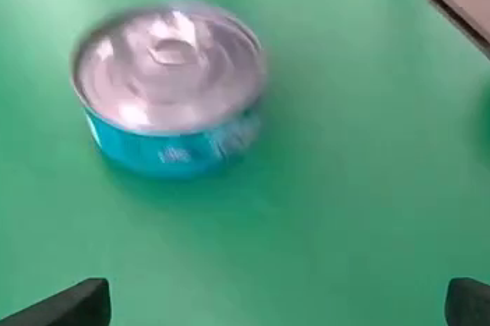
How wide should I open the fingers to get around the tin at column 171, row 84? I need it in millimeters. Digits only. 79
